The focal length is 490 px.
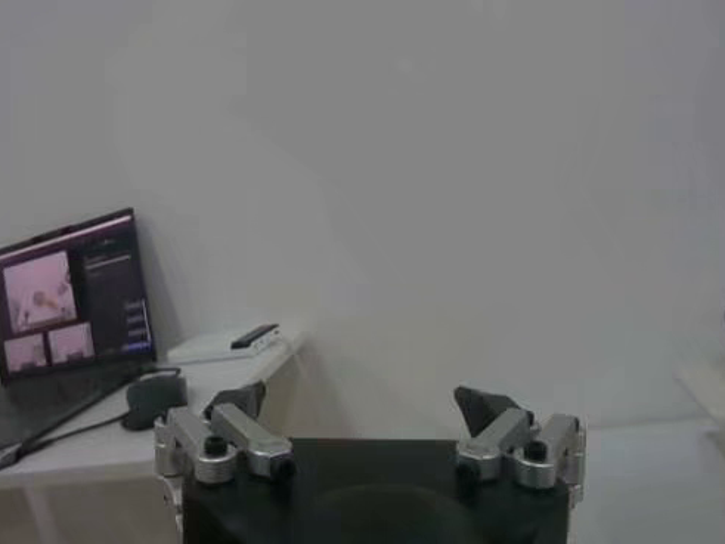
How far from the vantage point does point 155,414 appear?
0.490m

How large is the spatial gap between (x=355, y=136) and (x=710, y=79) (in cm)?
41.3

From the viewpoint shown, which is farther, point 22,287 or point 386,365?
point 22,287

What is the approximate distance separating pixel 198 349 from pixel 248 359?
10.5cm

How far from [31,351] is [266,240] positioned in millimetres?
494

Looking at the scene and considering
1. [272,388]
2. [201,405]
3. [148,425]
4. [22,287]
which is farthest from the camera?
[22,287]

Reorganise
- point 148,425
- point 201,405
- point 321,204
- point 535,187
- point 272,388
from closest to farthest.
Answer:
1. point 148,425
2. point 201,405
3. point 535,187
4. point 321,204
5. point 272,388

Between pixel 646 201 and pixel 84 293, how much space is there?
840 millimetres

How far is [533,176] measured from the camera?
616 mm

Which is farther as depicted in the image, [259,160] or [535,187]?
[259,160]

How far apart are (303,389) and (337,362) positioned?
74 millimetres

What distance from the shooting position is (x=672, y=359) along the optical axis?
612 mm

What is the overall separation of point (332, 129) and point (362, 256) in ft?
0.594

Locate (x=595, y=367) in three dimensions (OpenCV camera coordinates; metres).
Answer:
(0.301, 0.123, 0.637)

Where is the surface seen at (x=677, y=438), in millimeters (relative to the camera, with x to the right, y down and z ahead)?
(378, 200, 593)

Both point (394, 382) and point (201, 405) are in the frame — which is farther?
point (394, 382)

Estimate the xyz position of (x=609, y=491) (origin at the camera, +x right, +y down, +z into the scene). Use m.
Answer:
(0.269, 0.239, 0.536)

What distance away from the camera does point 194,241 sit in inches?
30.00

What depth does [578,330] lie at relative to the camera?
0.636 m

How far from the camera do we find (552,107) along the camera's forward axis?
23.40 inches

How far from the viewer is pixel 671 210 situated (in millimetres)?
582

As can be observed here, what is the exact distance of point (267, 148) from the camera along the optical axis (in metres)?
0.702

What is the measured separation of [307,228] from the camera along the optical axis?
2.325 feet
